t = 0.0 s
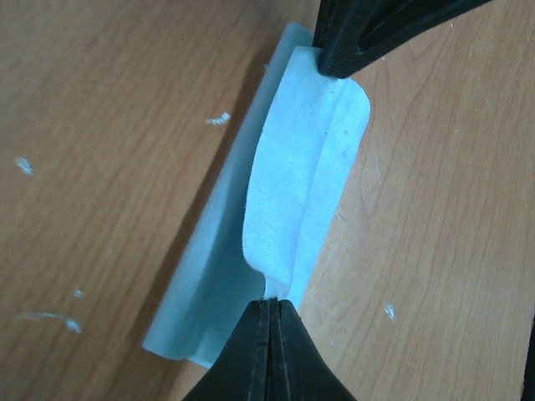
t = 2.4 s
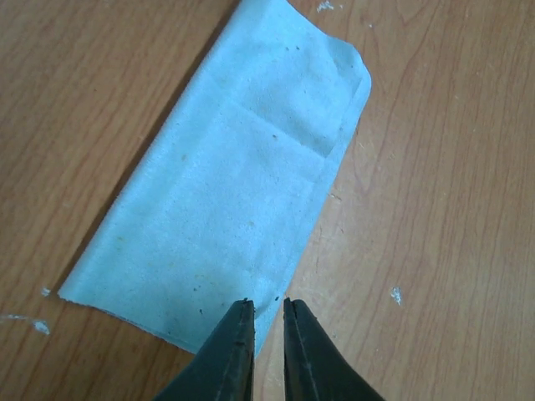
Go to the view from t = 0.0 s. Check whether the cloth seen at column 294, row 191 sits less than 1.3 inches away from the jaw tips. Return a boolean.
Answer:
False
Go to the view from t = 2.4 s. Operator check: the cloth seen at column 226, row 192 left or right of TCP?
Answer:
Left.
